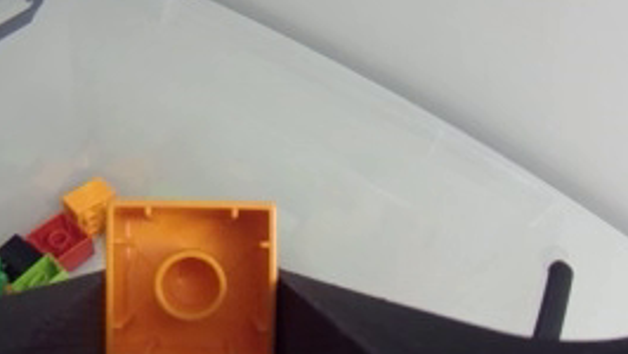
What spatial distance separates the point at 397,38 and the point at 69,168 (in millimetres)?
336

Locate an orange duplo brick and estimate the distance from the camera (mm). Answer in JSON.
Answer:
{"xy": [190, 282], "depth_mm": 93}

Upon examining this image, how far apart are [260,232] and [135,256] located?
0.075 ft

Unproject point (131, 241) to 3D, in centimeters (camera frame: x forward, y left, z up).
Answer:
(9.2, 3.2, -1.2)

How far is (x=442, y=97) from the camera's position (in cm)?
52.9

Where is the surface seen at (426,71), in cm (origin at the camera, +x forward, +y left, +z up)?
(52.2, -11.4, 10.2)

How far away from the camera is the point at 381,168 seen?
9.48 inches

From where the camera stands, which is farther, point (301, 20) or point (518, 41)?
point (301, 20)

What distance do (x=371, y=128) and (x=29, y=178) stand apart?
206mm

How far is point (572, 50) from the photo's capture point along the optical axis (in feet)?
1.41

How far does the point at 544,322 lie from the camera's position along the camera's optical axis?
0.17 m

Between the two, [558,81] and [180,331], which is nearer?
[180,331]

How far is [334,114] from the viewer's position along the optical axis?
0.24 m

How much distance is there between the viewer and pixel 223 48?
0.798 ft

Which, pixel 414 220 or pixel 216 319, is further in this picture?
pixel 414 220

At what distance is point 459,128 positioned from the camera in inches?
21.27

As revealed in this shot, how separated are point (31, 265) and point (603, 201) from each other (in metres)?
0.52

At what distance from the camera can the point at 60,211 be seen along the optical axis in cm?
32.8
